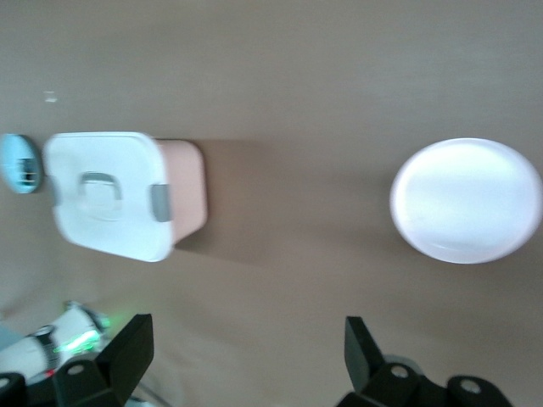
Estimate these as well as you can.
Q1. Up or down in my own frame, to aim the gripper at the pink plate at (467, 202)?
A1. Up

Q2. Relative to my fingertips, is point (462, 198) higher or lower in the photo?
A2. Higher

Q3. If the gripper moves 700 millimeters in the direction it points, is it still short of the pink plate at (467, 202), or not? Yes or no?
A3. No

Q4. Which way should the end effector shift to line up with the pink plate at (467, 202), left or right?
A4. Right

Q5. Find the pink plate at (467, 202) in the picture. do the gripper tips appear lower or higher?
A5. Lower

